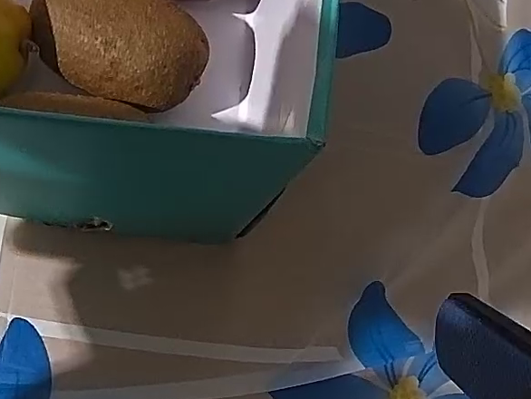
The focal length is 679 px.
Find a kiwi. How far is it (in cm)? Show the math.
Position in the image: (123, 35)
Edges: (31, 5), (202, 76)
Size in pixels = sqrt((202 - 31)^2 + (76 - 5)^2) = 185 px
True size: about 6.9 cm
Depth = focal length * true size / size in pixels = 679 * 6.9 / 185 = 25.3 cm
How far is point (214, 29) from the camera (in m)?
0.282
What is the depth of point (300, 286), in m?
0.251
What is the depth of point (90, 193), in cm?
19.9
